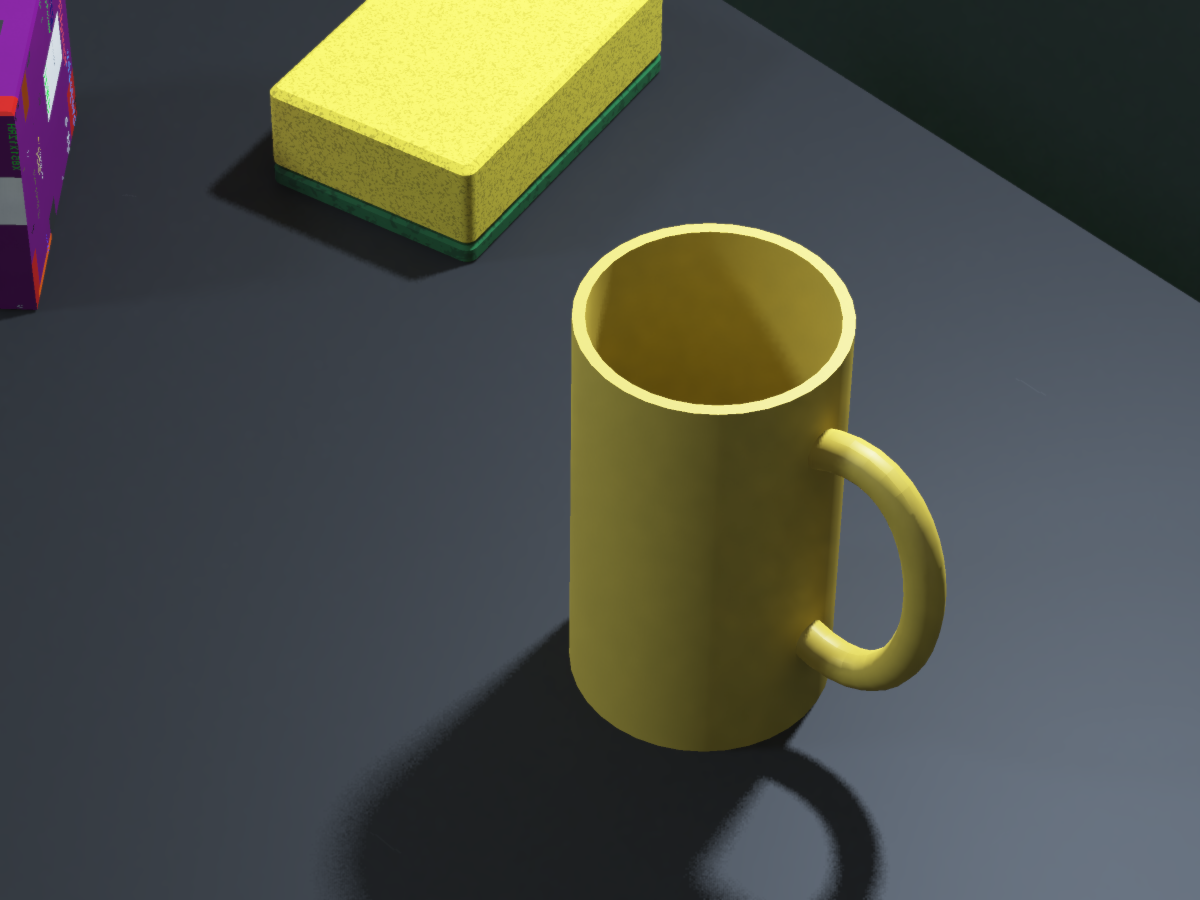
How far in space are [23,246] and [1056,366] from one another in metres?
0.281

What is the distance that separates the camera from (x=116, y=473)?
1051 millimetres

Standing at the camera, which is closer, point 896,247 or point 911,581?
point 911,581

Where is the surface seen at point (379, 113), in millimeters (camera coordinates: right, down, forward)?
(-61, -93, 1105)

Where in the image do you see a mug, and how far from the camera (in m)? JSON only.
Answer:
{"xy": [724, 491], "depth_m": 0.922}

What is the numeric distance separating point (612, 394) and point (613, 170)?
9.36 inches

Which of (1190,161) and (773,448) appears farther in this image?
(1190,161)

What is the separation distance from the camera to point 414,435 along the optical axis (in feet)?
3.487

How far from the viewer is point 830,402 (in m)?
0.921

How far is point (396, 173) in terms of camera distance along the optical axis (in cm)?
110.4

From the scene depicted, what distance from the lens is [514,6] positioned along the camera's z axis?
3.740ft

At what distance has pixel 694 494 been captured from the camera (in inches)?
36.32

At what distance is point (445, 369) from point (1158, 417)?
0.192m

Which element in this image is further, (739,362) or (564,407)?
(564,407)

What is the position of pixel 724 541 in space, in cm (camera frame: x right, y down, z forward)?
(2.9, 2.1, 93.3)

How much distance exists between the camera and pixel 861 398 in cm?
107.5

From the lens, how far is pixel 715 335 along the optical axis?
972 millimetres

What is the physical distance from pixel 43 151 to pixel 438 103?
109mm
